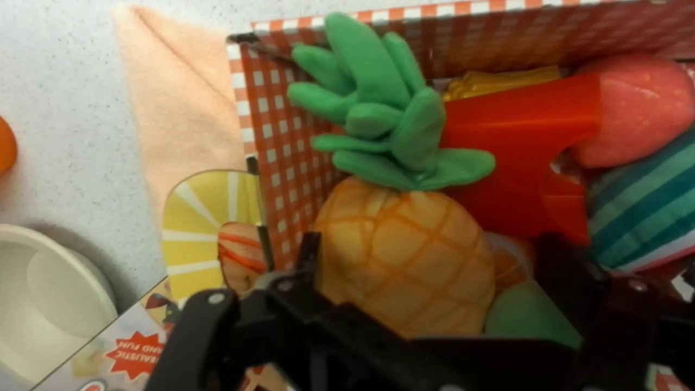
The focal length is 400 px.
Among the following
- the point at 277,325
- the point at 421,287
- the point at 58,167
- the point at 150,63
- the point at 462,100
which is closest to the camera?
the point at 277,325

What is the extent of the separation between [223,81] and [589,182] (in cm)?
21.1

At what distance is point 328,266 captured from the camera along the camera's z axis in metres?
0.159

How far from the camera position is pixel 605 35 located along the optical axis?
0.143 meters

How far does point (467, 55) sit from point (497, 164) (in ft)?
0.158

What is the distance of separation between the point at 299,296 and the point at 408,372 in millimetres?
43

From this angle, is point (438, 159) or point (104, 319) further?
point (104, 319)

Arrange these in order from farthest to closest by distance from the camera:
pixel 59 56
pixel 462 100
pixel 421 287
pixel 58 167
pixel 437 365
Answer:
pixel 58 167, pixel 59 56, pixel 462 100, pixel 421 287, pixel 437 365

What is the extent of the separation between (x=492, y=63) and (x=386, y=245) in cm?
10.2

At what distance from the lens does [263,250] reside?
6.70 inches

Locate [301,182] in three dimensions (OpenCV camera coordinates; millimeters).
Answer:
(-23, -6, 188)

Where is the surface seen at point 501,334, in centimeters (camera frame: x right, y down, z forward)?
(6.4, 5.8, 16.6)

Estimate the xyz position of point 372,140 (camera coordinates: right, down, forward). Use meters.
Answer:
(0.008, -0.019, 0.139)

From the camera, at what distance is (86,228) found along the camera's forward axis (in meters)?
0.322

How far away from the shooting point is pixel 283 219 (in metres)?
0.178

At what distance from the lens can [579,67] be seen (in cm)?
18.3

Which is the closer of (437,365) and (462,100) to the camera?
(437,365)

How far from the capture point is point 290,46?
5.86 inches

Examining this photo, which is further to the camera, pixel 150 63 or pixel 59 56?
pixel 59 56

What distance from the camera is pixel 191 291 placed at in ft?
0.569

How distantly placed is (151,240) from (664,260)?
32.5cm

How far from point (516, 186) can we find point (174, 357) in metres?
0.144

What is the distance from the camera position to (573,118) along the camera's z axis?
151 mm
